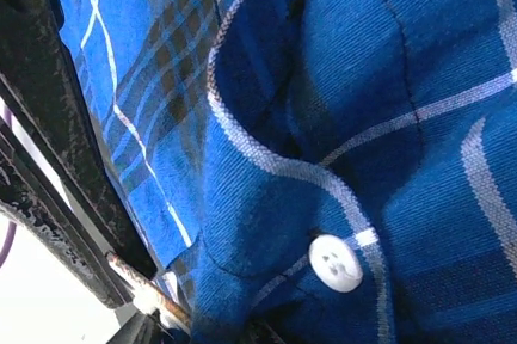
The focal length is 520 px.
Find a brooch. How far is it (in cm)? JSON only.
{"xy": [145, 292], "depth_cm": 13.7}
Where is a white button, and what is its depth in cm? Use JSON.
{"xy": [336, 262], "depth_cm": 9.8}
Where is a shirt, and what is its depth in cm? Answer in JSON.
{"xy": [404, 133], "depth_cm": 9.7}
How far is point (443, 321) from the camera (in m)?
0.091
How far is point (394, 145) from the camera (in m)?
0.098
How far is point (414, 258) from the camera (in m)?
0.091
